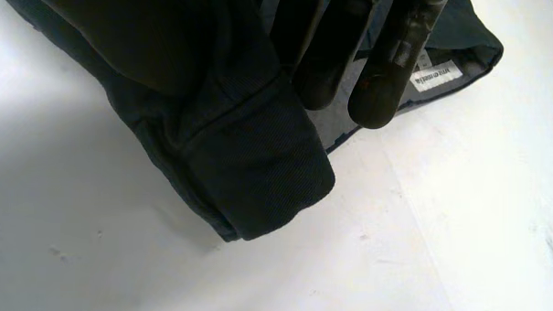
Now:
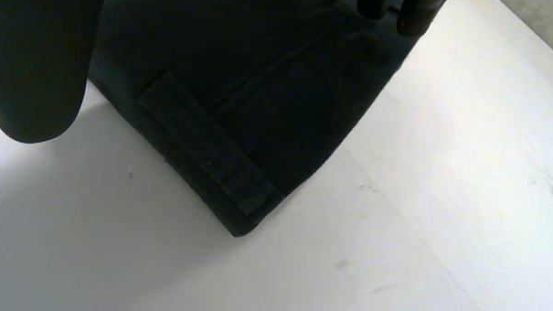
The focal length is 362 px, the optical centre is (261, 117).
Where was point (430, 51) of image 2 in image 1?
[486, 95]
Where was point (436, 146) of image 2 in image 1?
[460, 178]
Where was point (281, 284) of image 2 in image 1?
[323, 236]
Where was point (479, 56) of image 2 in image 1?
[533, 109]
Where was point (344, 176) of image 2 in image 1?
[382, 180]
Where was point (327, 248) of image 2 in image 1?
[357, 224]
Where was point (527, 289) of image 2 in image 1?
[490, 301]
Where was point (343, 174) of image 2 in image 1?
[382, 178]
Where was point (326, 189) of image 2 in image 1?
[367, 185]
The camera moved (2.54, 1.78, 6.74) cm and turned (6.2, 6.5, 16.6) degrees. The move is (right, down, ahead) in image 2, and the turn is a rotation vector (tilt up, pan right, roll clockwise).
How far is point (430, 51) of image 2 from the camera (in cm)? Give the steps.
In image 1: (486, 95)
Lens distortion: small
With the camera's turn undone = (486, 95) rotated by (-6.2, -6.5, -16.6) degrees = (422, 80)
Parallax in y = 80 - 51 = 29 px
Pixels from centre = 80 - 117 = -37 px
Depth = (focal length * move down - pixels from centre * move ahead) / parallax = (362 * 1.78 - (-37) * 6.74) / 29 = (644.36 - (-249.38)) / 29 = 893.74 / 29 = 30.8 cm
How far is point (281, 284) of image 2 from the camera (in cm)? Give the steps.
In image 1: (323, 236)
Lens distortion: small
With the camera's turn undone = (323, 236) rotated by (-6.2, -6.5, -16.6) degrees = (321, 260)
Parallax in x = 321 - 281 = 40 px
Pixels from centre = 321 - 261 = 60 px
Depth = (focal length * move right - pixels from centre * move ahead) / parallax = (362 * 2.54 - 60 * 6.74) / 40 = (919.48 - 404.4) / 40 = 515.08 / 40 = 12.9 cm
